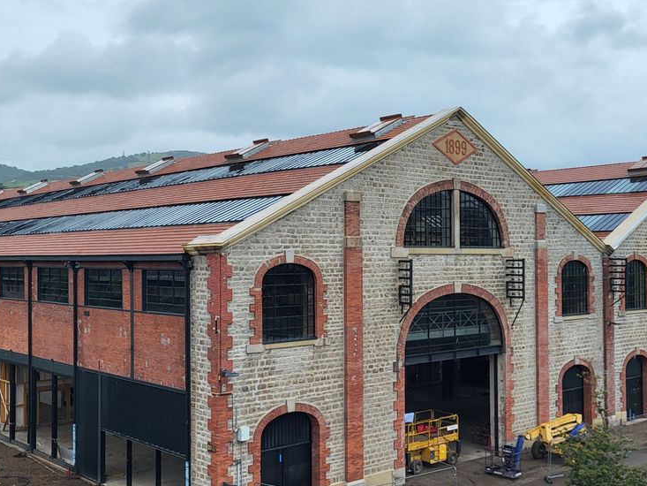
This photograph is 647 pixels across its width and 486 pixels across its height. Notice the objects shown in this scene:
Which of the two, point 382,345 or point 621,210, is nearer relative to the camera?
point 382,345

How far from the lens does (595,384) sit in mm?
31502

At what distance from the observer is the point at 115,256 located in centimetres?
2325

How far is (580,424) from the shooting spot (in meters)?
28.8

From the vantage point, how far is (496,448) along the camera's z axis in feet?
91.9

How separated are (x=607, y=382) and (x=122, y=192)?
24.3 meters

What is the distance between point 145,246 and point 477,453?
1514 cm

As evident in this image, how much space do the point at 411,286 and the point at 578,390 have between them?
459 inches

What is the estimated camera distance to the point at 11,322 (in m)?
30.3

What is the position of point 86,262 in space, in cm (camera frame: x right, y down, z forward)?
(-802, 67, 2549)

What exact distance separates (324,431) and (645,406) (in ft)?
62.8

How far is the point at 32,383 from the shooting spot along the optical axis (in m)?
28.5

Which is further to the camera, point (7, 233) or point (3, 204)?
point (3, 204)

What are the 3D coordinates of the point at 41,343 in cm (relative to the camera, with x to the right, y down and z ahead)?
(-1055, 374, 2821)

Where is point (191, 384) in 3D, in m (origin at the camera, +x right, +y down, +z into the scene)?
(-3.71, 3.97, 21.07)

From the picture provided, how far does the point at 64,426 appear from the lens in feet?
111

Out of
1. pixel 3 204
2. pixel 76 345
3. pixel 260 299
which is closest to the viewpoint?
pixel 260 299

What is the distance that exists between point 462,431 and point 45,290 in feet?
59.0

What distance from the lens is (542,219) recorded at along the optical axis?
29.6m

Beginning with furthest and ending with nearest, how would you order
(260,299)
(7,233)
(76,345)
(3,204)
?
(3,204) → (7,233) → (76,345) → (260,299)

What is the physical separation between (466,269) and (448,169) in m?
3.70

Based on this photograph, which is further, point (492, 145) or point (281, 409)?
point (492, 145)

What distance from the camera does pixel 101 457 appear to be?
988 inches
